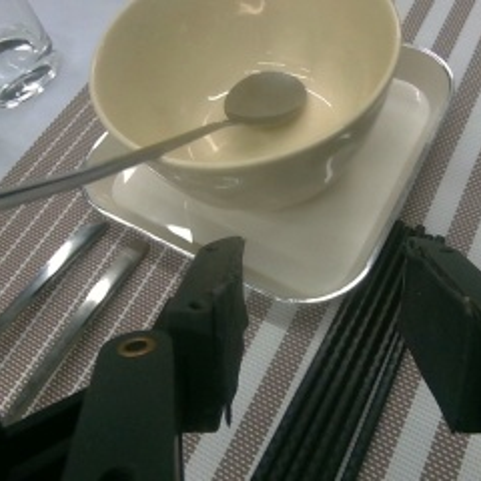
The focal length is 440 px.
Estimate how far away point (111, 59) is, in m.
0.179
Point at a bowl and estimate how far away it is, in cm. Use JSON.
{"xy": [259, 163], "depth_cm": 14.0}
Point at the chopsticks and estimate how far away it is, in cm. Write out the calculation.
Position in the image: (341, 391)
Opposite edges: (320, 347), (391, 385)
Size in the image = √((391 - 320)² + (385 - 347)²) = 81 px
Actual size ≈ 3.1 cm
Distance from the camera = focal length × actual size / size in the image = 440 × 3.1 / 81 = 16.8 cm
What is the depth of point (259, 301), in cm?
19.3
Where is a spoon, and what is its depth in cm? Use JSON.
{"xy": [165, 147], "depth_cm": 15.0}
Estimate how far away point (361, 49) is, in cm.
18.9
